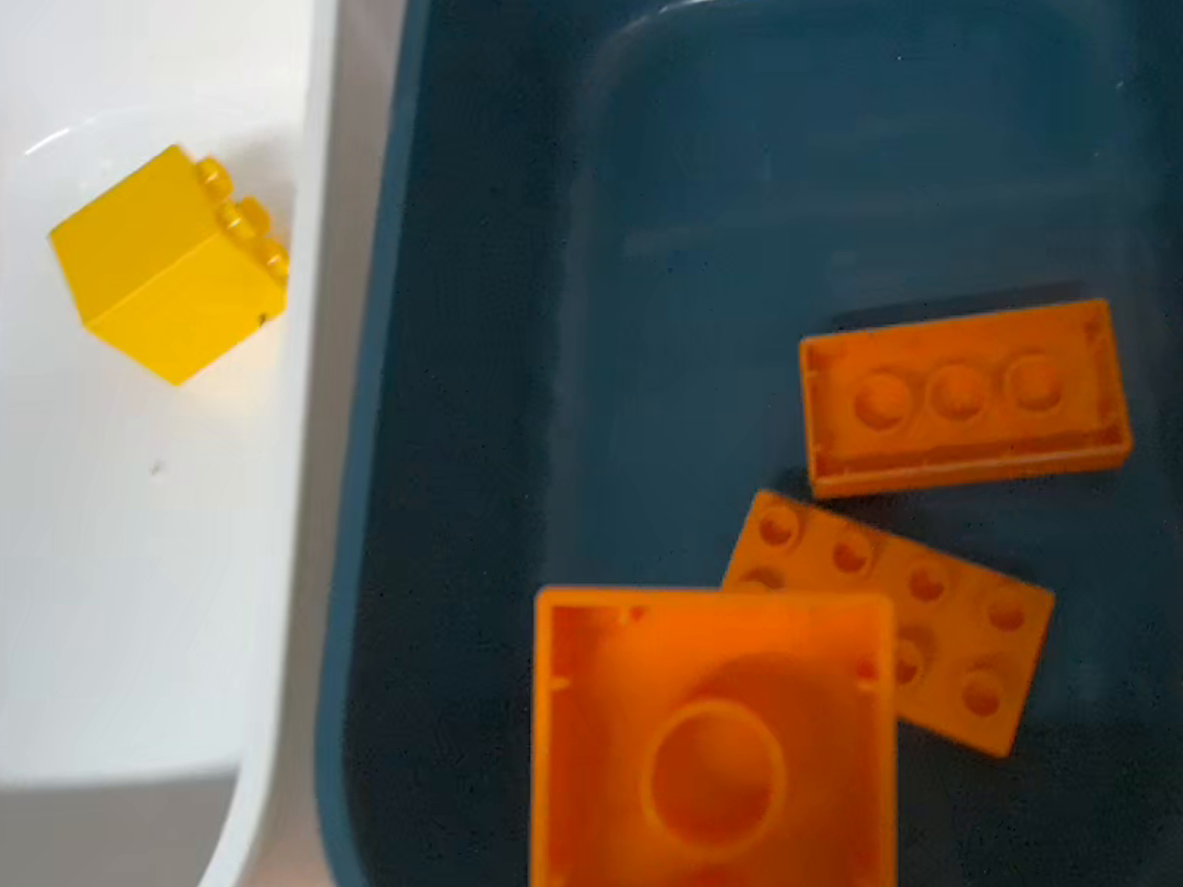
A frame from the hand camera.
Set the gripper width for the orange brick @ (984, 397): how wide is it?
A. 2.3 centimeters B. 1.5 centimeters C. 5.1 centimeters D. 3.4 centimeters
D
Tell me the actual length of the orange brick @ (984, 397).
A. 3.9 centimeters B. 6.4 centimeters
B
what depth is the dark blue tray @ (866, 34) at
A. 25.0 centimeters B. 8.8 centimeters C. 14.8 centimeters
A
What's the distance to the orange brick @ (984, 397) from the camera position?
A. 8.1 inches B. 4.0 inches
A
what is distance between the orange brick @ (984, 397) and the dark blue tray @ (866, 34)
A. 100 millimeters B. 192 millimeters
A
